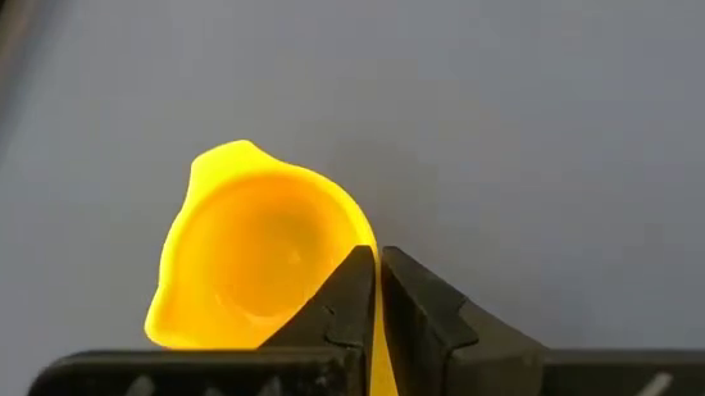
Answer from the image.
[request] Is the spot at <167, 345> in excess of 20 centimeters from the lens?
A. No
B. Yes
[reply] A
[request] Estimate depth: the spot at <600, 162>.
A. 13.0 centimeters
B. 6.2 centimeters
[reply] A
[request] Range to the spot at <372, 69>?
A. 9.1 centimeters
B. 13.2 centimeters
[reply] B
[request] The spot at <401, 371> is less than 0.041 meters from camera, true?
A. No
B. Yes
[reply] A
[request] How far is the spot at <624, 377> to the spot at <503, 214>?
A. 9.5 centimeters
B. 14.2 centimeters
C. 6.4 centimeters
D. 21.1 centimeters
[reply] A
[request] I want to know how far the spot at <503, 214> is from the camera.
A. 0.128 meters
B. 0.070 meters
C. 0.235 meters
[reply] A
